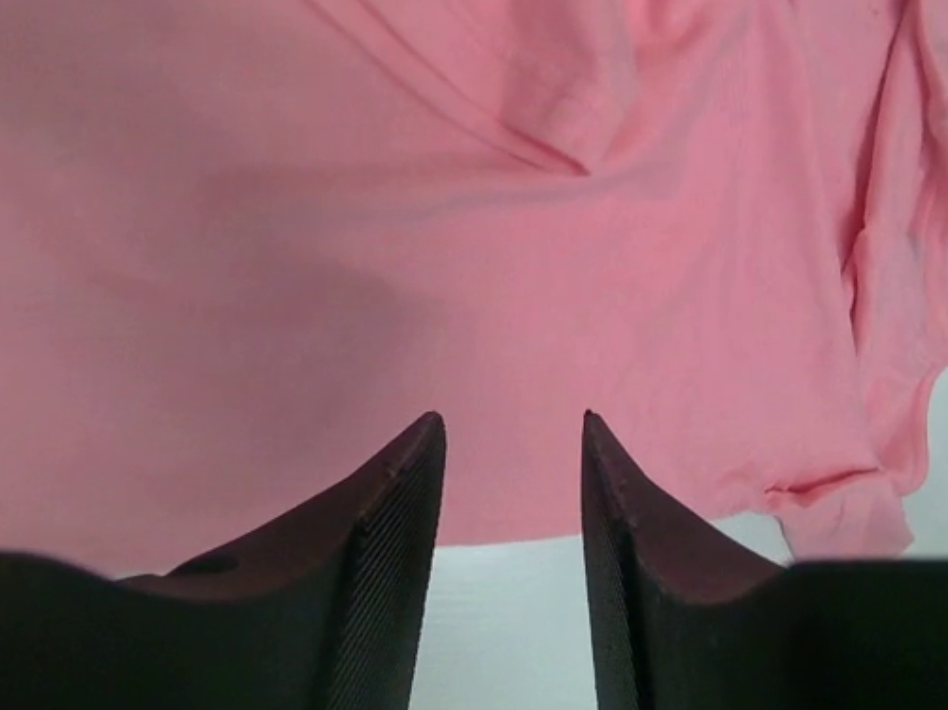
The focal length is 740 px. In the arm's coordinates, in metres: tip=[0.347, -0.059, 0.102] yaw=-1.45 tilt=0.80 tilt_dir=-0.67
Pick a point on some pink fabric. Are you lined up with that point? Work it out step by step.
Pink fabric: pixel (314, 163)
Spot straight below the gripper: (337, 309)
Gap right in the picture ≈ -0.004 m
Gap up in the picture ≈ 0.043 m
Picture right, in the arm's axes = (cos(yaw), sin(yaw)) = (cos(-1.45), sin(-1.45)) = (0.121, -0.993)
Picture up, in the arm's axes = (-sin(yaw), cos(yaw)) = (0.993, 0.121)
Move = gap right × picture right + gap up × picture up = -0.004 × (0.121, -0.993) + 0.043 × (0.993, 0.121) = (0.042, 0.009) m
Goal = tip + move = (0.347, -0.059) + (0.042, 0.009) = (0.389, -0.050) m
Length of the move = √(0.042² + 0.009²) = 0.043 m
Lined up (within 0.02 m)? 0.043 ≥ 0.02, so no
